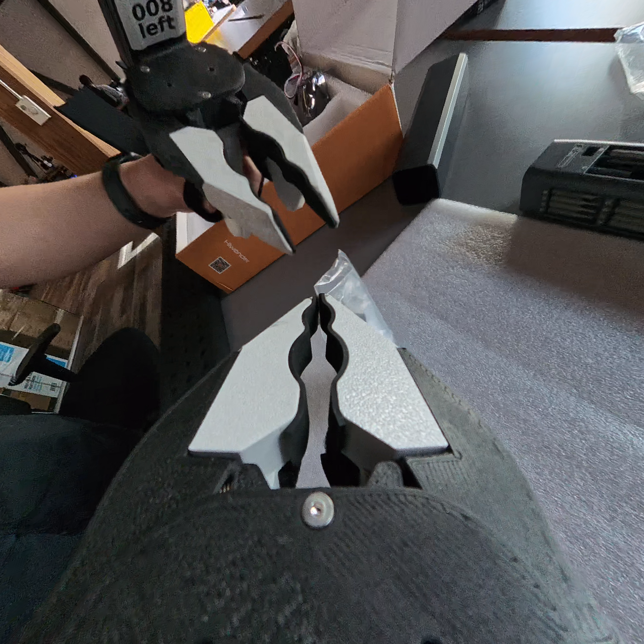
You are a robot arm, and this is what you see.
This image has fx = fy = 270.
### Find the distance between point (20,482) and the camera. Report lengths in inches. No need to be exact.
Estimated at 13 in.

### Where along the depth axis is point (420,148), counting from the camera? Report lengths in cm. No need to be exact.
That's 26 cm.

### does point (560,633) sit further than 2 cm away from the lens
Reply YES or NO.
YES

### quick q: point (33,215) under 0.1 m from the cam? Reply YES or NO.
NO

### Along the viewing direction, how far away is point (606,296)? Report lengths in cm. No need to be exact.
The depth is 17 cm.

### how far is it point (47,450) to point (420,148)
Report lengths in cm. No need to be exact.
Approximately 61 cm.

